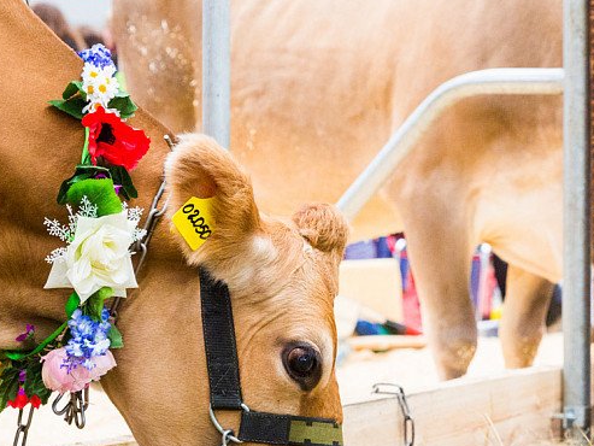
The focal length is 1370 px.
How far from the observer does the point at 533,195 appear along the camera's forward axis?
384 cm

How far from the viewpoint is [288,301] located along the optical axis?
6.69 feet

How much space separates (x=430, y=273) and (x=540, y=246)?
1.21ft

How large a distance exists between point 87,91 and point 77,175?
138 millimetres

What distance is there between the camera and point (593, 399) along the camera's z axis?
303 cm

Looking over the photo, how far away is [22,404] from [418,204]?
1909mm

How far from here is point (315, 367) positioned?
6.68 feet

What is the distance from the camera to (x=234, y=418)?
2.03 metres

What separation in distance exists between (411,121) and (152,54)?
185 cm

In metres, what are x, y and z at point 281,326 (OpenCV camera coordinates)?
(-0.02, 0.15, 2.03)

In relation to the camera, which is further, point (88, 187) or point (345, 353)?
point (345, 353)

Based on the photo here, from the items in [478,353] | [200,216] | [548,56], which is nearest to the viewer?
[200,216]

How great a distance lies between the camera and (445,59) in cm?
393

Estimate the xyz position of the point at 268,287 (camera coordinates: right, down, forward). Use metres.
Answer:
(-0.04, 0.10, 2.03)

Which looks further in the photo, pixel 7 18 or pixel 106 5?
pixel 106 5

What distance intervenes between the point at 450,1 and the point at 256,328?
7.19 feet

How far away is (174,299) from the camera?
81.5 inches

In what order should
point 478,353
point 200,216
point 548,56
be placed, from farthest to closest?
point 478,353, point 548,56, point 200,216

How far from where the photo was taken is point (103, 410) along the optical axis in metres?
5.28

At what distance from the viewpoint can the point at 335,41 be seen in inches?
169

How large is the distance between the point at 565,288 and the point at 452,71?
106 cm

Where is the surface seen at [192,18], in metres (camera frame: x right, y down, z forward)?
(-0.34, -0.66, 4.46)

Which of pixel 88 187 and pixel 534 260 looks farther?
pixel 534 260
